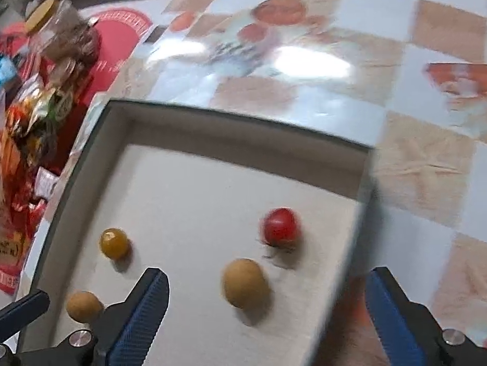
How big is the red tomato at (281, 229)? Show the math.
Physical size ≈ 2.2 cm
Edges: (281, 208), (281, 247)
Size in the image = 247 - 208 = 39 px
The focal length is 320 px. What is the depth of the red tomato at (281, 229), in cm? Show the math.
Distance from the camera = focal length · physical size / size in the image = 320 · 2.2 / 39 = 18.1 cm
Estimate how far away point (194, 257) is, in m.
0.204
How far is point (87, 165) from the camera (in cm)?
23.2
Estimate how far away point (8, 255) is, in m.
0.470
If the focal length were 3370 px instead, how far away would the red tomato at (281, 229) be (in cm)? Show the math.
Distance from the camera = focal length · physical size / size in the image = 3370 · 2.2 / 39 = 190.1 cm
